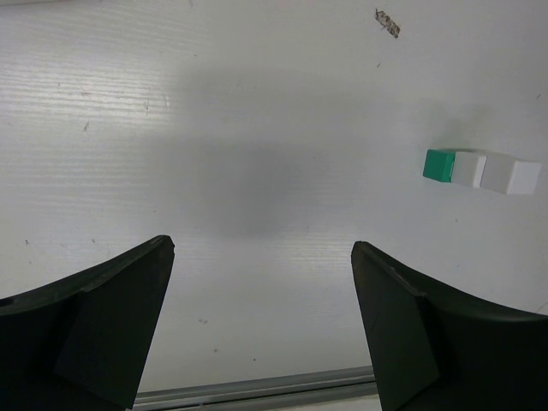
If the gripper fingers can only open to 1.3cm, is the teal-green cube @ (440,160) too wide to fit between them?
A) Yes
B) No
A) Yes
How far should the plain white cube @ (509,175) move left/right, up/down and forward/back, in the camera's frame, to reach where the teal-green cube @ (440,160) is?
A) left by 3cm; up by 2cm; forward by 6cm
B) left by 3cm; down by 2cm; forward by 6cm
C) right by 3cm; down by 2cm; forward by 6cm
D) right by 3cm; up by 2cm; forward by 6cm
A) left by 3cm; up by 2cm; forward by 6cm
